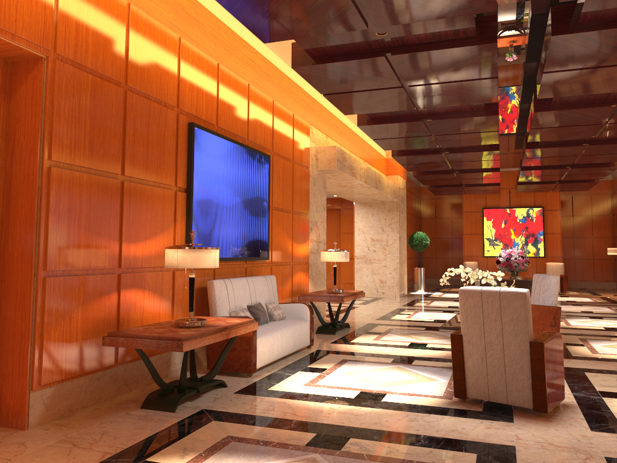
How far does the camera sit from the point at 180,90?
5471 millimetres

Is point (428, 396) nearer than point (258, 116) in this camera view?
Yes

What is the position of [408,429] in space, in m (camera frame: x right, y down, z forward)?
(0.70, 1.53, 3.74)

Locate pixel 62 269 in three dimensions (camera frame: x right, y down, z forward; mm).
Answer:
(-1821, 437, 3950)

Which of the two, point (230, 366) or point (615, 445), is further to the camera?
point (230, 366)

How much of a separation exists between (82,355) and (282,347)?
235 centimetres

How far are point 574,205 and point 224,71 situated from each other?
57.7 ft

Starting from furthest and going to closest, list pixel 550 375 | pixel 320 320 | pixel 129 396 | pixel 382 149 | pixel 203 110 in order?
pixel 382 149, pixel 320 320, pixel 203 110, pixel 129 396, pixel 550 375

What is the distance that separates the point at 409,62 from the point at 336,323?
4.20m

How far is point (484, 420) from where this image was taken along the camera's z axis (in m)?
3.95

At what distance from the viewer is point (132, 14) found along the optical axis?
15.7ft

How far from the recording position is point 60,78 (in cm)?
398

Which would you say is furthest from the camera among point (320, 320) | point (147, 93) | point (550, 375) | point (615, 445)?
point (320, 320)

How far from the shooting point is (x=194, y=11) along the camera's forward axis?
5809 mm

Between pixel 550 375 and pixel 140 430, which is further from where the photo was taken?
pixel 550 375

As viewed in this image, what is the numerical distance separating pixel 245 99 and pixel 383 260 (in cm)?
941

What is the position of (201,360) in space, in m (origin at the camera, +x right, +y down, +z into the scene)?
(-1.17, 1.64, 5.83)

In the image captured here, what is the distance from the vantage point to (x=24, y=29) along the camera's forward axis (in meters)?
3.68

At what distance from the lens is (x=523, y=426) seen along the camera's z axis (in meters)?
3.81

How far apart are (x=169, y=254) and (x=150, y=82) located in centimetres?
171

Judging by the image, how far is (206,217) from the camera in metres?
5.80

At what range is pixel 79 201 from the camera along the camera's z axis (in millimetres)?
4123

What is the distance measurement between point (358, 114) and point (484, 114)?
6.34 ft
